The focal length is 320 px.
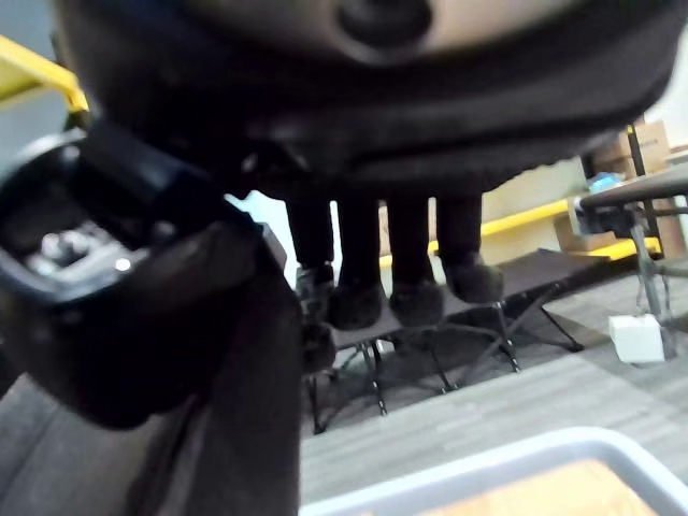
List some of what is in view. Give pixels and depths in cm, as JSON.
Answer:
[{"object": "dark housing", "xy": [161, 364], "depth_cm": 5.2}]

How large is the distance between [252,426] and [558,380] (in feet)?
4.79

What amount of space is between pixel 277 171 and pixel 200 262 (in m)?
0.02

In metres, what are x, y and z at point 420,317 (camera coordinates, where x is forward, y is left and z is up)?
(0.107, -0.023, -0.017)

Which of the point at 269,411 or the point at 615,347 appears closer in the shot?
the point at 269,411

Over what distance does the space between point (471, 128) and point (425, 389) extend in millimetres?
1536

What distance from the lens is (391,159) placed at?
61mm

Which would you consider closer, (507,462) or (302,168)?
(302,168)

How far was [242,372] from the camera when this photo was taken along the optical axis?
6.1 cm

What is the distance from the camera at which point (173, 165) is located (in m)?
0.06

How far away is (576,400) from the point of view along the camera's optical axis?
1.09m

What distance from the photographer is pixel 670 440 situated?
32.97 inches

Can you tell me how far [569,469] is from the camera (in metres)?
0.29

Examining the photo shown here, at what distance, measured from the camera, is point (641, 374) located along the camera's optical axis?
43.41 inches

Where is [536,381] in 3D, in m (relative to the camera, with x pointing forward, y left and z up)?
(1.262, -0.717, -0.446)

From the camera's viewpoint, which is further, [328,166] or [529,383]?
[529,383]

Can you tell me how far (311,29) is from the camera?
1.61 inches

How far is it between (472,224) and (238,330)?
78 mm
